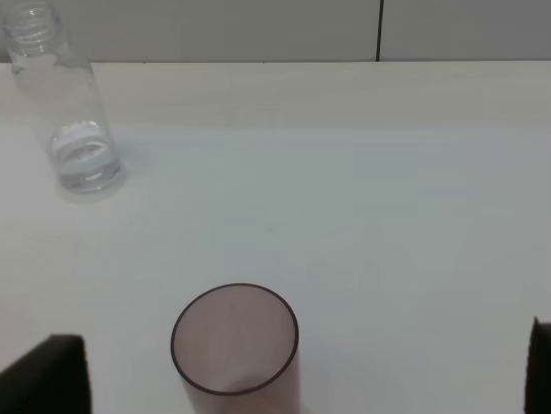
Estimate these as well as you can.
<question>does the bottle sit further than 0.2 m away from the lens</question>
<answer>Yes.</answer>
<question>Point to the mauve cup, then give the depth in m.</question>
<answer>column 236, row 364, 0.402 m</answer>
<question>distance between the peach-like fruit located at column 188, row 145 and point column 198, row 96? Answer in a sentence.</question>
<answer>I'd need a view that shows the peach-like fruit, and this one doesn't.</answer>
